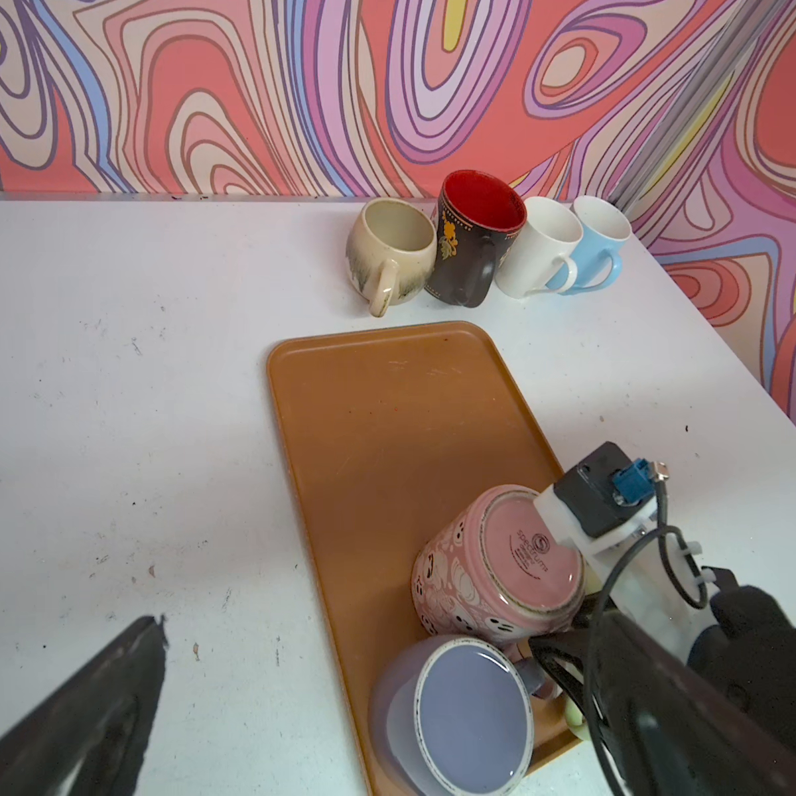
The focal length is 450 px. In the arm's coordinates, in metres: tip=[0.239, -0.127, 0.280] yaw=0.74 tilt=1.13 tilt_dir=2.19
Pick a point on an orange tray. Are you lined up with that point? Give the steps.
Orange tray: pixel (395, 426)
Going straight down, the gripper lands at: (274, 720)
Gap right in the picture ≈ 0.088 m
Gap up in the picture ≈ 0.227 m
Picture right, in the arm's axes = (cos(yaw), sin(yaw)) = (cos(0.74), sin(0.74)) = (0.738, 0.674)
Picture up, in the arm's axes = (-sin(yaw), cos(yaw)) = (-0.674, 0.738)
Move = gap right × picture right + gap up × picture up = 0.088 × (0.738, 0.674) + 0.227 × (-0.674, 0.738) = (-0.088, 0.227) m
Target = tip + move = (0.239, -0.127) + (-0.088, 0.227) = (0.151, 0.100) m
Length of the move = √((-0.088)² + 0.227²) = 0.243 m
Lined up (within 0.02 m)? 0.243 ≥ 0.02, so no
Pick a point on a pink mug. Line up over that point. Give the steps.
Pink mug: pixel (497, 566)
Going straight down, the gripper lands at: (274, 720)
Gap right in the picture ≈ 0.117 m
Gap up in the picture ≈ 0.069 m
Picture right, in the arm's axes = (cos(yaw), sin(yaw)) = (cos(0.74), sin(0.74)) = (0.738, 0.674)
Picture up, in the arm's axes = (-sin(yaw), cos(yaw)) = (-0.674, 0.738)
Move = gap right × picture right + gap up × picture up = 0.117 × (0.738, 0.674) + 0.069 × (-0.674, 0.738) = (0.040, 0.130) m
Target = tip + move = (0.239, -0.127) + (0.040, 0.130) = (0.279, 0.003) m
Length of the move = √(0.040² + 0.130²) = 0.136 m
Lined up before moving (within 0.02 m)? 0.136 ≥ 0.02, so no
